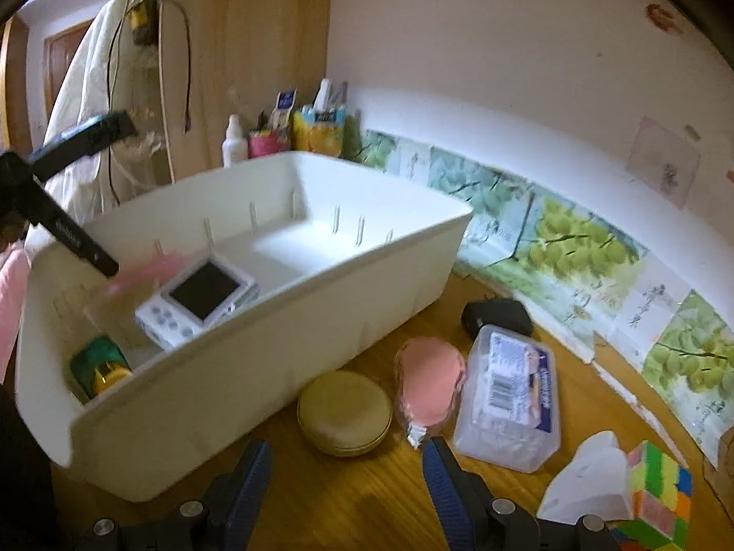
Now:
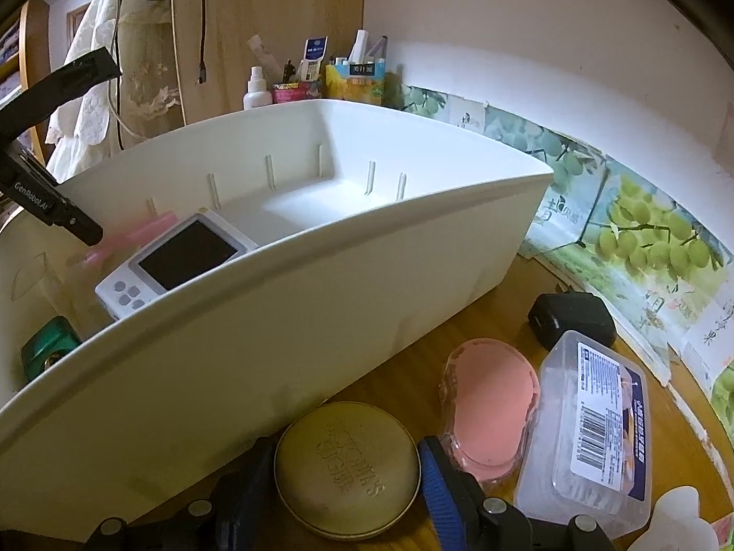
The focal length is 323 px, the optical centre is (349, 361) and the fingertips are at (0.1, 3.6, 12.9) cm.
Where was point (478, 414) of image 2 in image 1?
[419, 384]
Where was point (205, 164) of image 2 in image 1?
[201, 210]
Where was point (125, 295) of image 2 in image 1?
[161, 317]
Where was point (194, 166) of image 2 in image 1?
[192, 213]
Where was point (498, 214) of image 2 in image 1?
[430, 250]
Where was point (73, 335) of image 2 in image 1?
[118, 348]
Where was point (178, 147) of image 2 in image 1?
[178, 198]
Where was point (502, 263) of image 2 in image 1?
[436, 284]
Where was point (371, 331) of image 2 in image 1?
[342, 335]
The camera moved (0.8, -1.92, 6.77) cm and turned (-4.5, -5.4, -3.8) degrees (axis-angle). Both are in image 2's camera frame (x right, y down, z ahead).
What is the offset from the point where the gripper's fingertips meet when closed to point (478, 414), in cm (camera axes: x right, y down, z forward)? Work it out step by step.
In image 1: (419, 384)
Lens distortion: small
Without the rotation = (419, 384) rotated by (4.5, 5.4, 3.8) degrees = (450, 365)
Shift in y = 365 - 414 = -49 px
Pixels from centre = 365 - 361 = 4 px
Depth = (focal length * move down - pixels from centre * move ahead) / shift = (323 * (-1.92) - 4 * 6.77) / (-49) = (-620.16 - 27.08) / (-49) = -647.24 / (-49) = 13.2 cm
Right of the camera: about 5.7 cm
Down from the camera: about 2.3 cm
Offset = (right, down, depth) - fingertips = (5.7, 2.3, 13.2) - (0.1, 3.6, 12.9) = (5.6, -1.3, 0.3) cm
Between the fingers? no
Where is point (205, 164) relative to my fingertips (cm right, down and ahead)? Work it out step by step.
In image 1: (201, 210)
Lens distortion: too large to triangulate
Estimated depth: about 22.6 cm
Right of the camera: about -12.8 cm
Down from the camera: about -17.5 cm
Offset = (right, down, depth) - fingertips = (-12.8, -17.5, 22.6) - (0.1, 3.6, 12.9) = (-12.9, -21.1, 9.7) cm
Between the fingers? no
